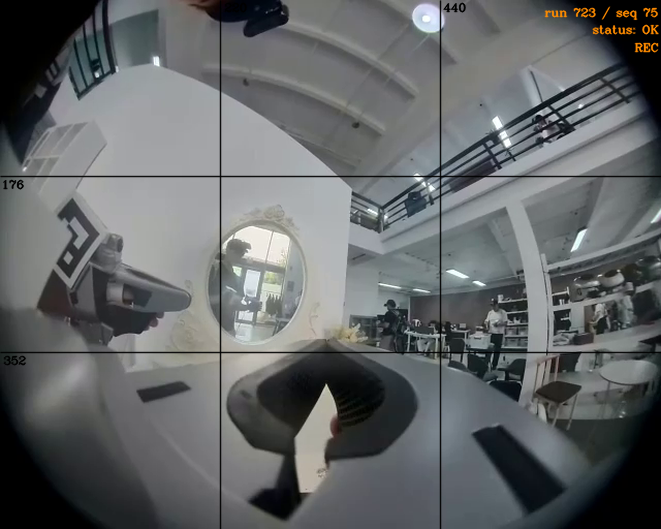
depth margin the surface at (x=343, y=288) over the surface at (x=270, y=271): 0.6 feet
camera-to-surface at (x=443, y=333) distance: 13.9 feet
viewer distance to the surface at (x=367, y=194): 16.3 feet
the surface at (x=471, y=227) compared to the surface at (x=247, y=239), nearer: The surface at (x=247, y=239)
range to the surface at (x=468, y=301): 12.8 feet
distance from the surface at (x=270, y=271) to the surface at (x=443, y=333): 19.2 feet
